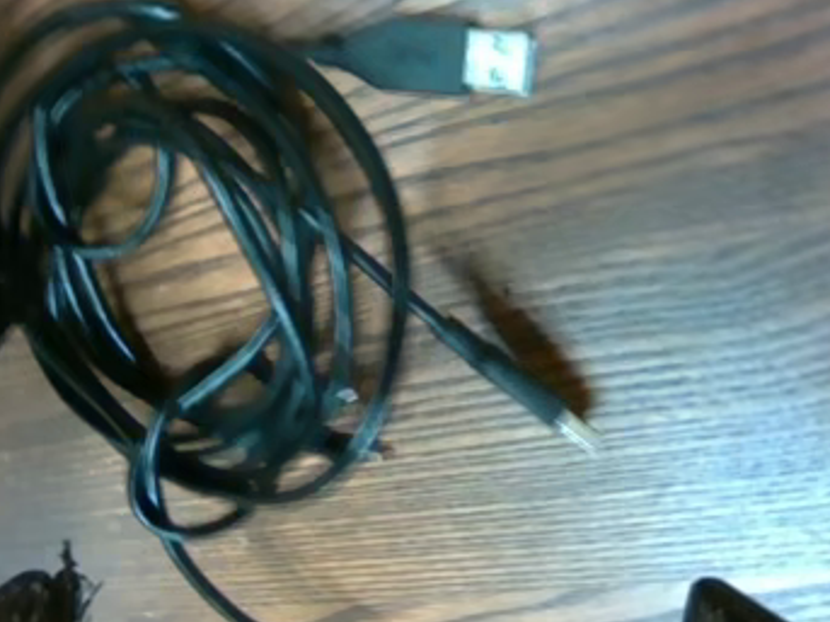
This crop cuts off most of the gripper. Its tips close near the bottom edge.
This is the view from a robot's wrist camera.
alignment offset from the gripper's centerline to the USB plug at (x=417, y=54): right by 0.6 cm / up by 5.4 cm
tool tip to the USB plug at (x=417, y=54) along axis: 11.1 cm
